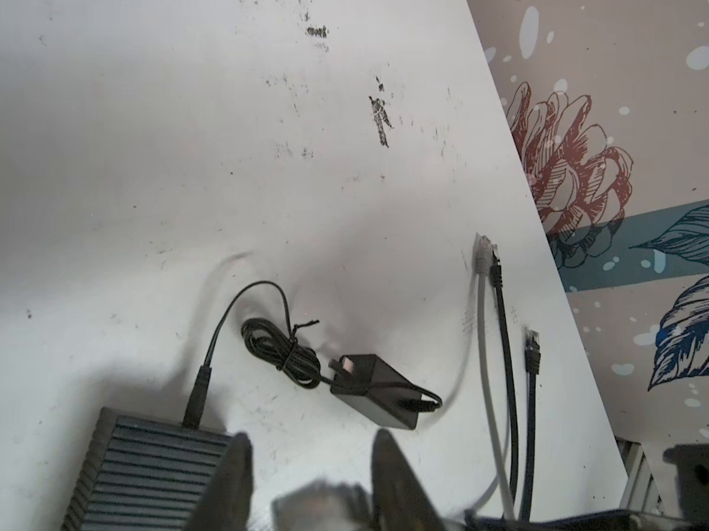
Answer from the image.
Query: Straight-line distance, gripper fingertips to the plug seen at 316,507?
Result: Approx. 18.2 centimetres
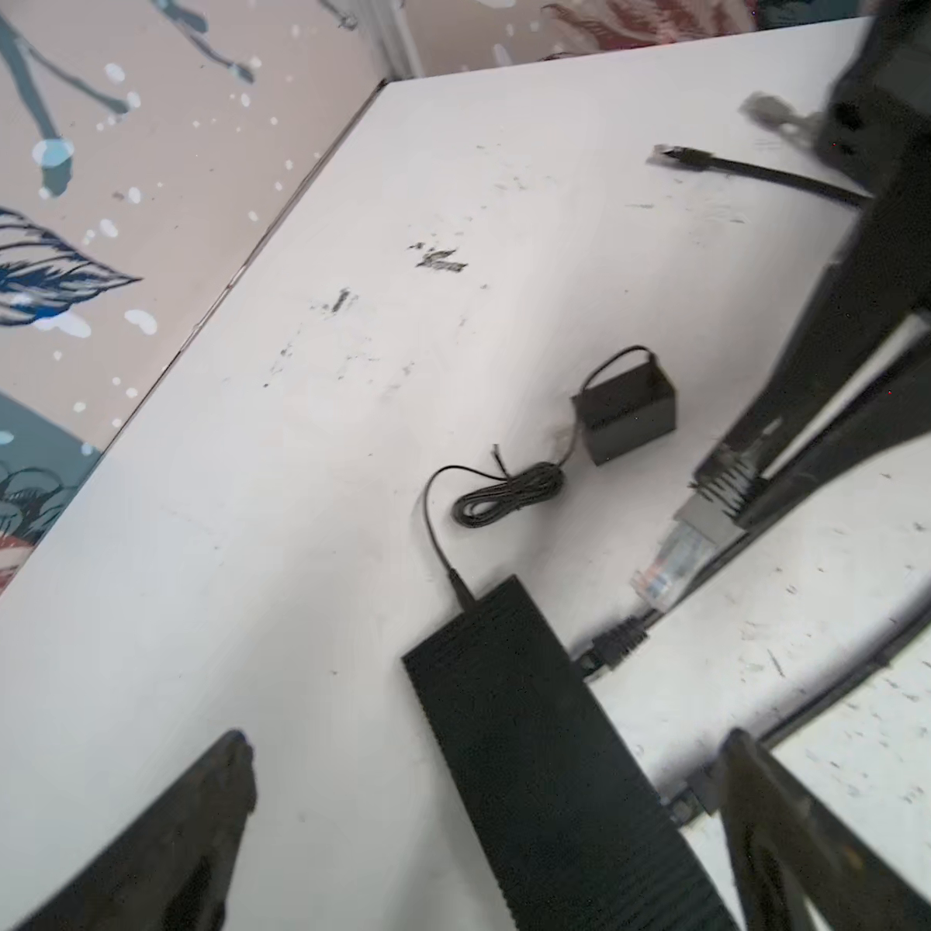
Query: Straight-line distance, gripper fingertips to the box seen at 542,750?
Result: Approx. 13.1 centimetres
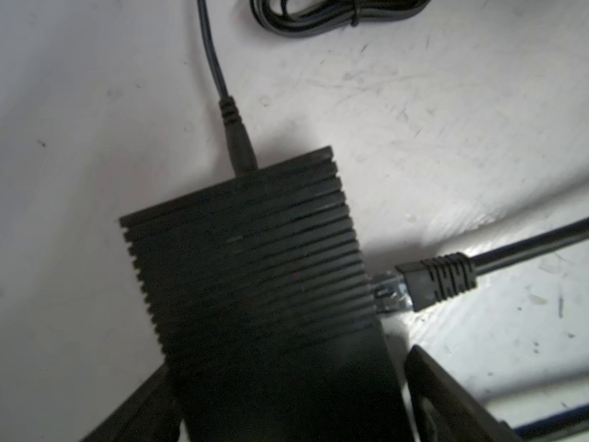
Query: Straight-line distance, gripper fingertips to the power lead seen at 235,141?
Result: Approx. 7.7 centimetres
